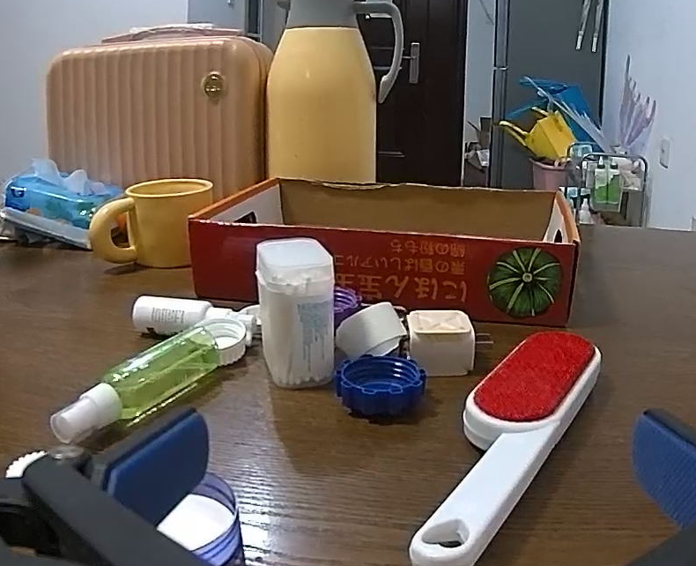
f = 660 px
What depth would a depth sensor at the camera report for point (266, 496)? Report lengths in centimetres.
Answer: 30.8
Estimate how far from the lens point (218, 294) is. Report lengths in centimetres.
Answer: 56.7
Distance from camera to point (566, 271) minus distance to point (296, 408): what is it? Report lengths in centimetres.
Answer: 9.2
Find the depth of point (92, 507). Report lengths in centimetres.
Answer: 7.6
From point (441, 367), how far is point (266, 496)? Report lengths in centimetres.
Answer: 16.3
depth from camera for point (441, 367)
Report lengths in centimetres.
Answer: 42.5
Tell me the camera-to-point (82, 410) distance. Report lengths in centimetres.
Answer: 34.0
